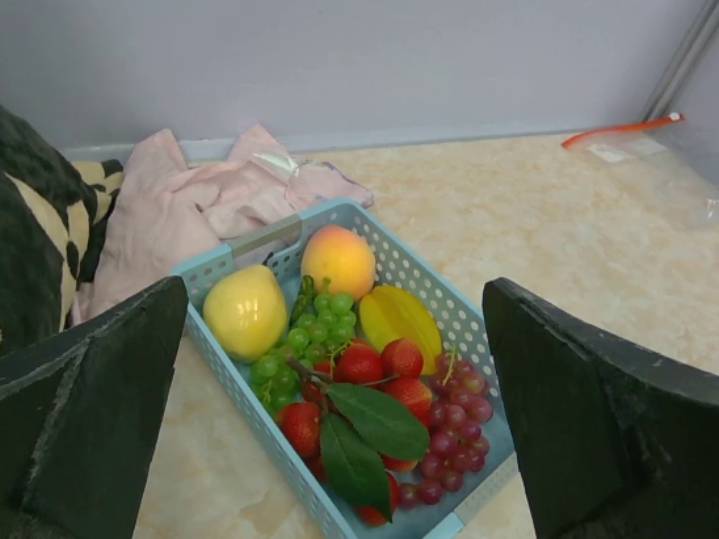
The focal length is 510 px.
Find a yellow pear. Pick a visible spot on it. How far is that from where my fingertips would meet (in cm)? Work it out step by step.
Where the fingertips would meet: at (335, 291), depth ≈ 14.9 cm
Yellow pear: at (244, 308), depth ≈ 44.2 cm
Forward = object depth − fingertip depth = 44.2 − 14.9 = 29.3 cm
Right of the fingertips ≈ -7.6 cm
Down from the fingertips ≈ 5.3 cm
Distance = √(forward² + right² + down²) = √(29.3² + (-7.6)² + 5.3²) = 30.7 cm
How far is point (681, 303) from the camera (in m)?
0.60
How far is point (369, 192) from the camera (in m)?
0.64
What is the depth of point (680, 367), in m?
0.09
